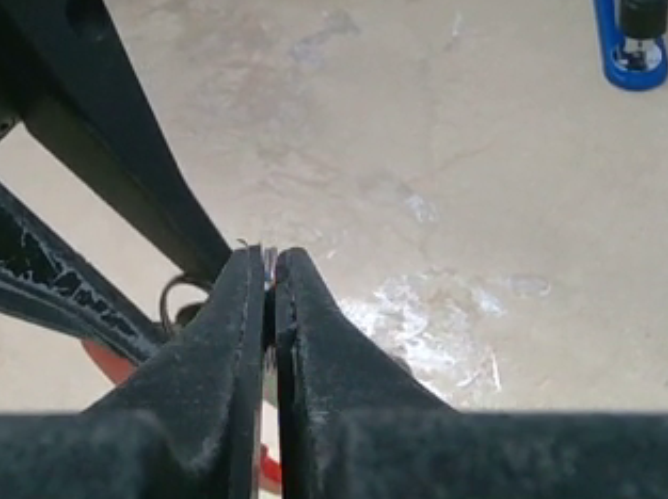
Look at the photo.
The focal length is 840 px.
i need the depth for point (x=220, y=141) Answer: 0.546 m
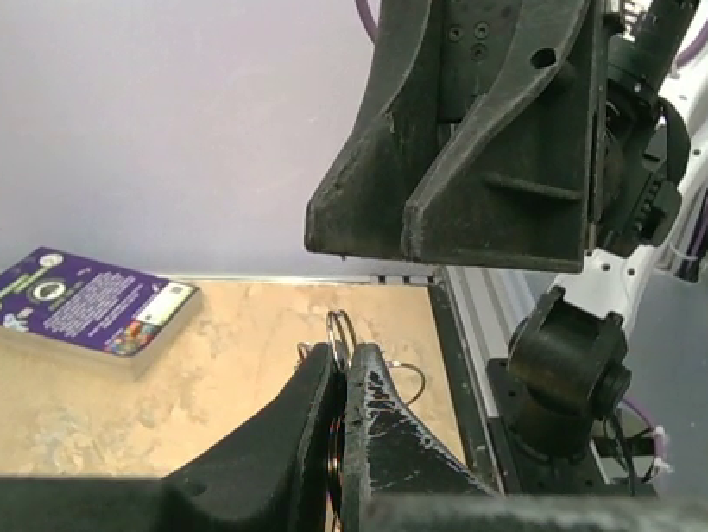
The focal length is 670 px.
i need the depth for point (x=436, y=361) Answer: 0.673 m
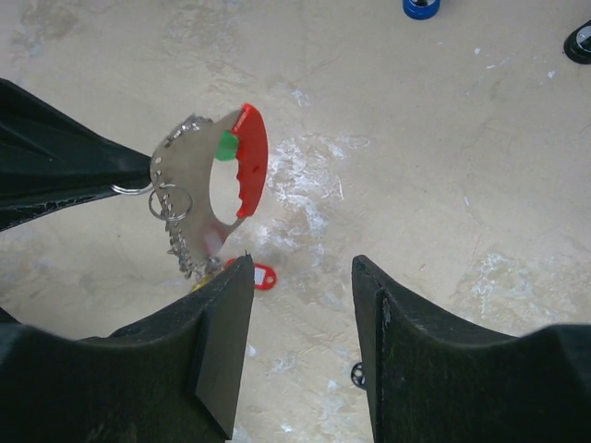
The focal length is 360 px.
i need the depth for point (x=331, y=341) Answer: 0.318 m
